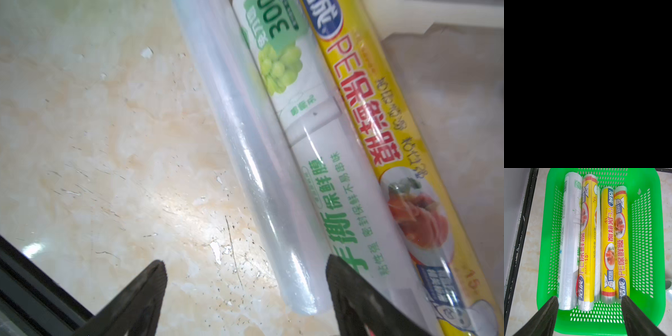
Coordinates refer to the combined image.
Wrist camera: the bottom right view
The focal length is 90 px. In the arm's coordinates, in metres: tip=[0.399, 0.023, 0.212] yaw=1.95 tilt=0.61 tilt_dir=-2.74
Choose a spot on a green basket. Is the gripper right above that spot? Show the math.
Green basket: pixel (643, 241)
Spot straight below the gripper: (589, 280)
Offset right in the image ≈ 0.139 m
Offset up in the image ≈ 0.087 m
Image right, in the arm's axes = (cos(yaw), sin(yaw)) = (cos(1.95), sin(1.95)) = (-0.370, 0.929)
Image up, in the arm's axes = (-sin(yaw), cos(yaw)) = (-0.929, -0.370)
Move = offset right · image right + offset up · image up = 0.139 · (-0.370, 0.929) + 0.087 · (-0.929, -0.370) = (-0.132, 0.097) m
New position = tip + move = (0.399, 0.023) + (-0.132, 0.097) = (0.267, 0.120) m
Distance to move = √((-0.132)² + 0.097²) = 0.164 m
Lined up (within 0.02 m)? 0.164 ≥ 0.02, so no
